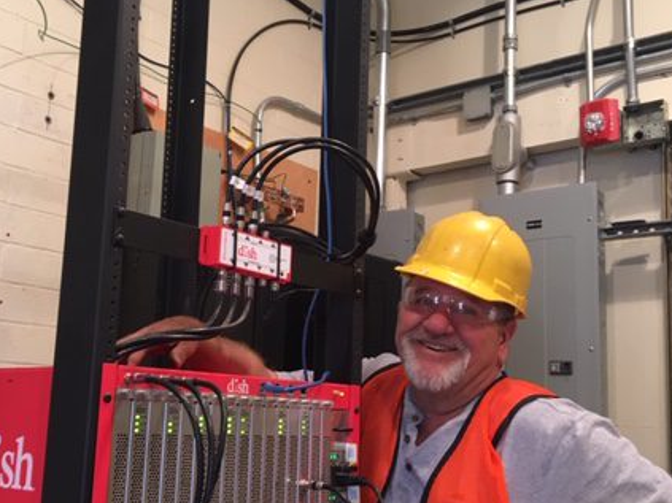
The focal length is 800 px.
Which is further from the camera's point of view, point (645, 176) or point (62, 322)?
point (645, 176)

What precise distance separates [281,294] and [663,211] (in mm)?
1943

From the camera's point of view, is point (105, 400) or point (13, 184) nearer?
point (105, 400)

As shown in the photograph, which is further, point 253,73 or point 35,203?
point 253,73

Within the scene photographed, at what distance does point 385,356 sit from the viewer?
6.67 feet

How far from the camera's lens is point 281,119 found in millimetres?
3568

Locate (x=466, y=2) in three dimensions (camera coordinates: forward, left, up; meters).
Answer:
(3.77, -0.60, 1.16)

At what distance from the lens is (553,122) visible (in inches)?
132

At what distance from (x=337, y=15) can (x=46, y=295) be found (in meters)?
1.43

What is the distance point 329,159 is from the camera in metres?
1.52

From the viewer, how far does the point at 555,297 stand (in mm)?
2984

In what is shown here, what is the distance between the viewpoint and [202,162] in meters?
1.87

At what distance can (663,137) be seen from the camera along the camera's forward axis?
3.02 metres

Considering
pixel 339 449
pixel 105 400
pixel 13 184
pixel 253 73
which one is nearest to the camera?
pixel 105 400

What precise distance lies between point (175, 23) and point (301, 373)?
0.92m

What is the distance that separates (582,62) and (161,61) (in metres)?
1.68

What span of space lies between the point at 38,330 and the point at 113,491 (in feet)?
5.28

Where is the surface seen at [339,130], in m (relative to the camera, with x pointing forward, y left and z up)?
(1.51, -0.01, 0.23)

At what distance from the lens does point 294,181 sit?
11.2 feet

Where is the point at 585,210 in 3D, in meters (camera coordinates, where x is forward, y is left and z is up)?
(2.98, -0.91, 0.15)

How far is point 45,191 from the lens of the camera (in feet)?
8.16

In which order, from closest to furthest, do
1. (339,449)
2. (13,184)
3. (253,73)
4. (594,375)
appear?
(339,449)
(13,184)
(594,375)
(253,73)

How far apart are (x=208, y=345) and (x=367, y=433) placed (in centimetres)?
44
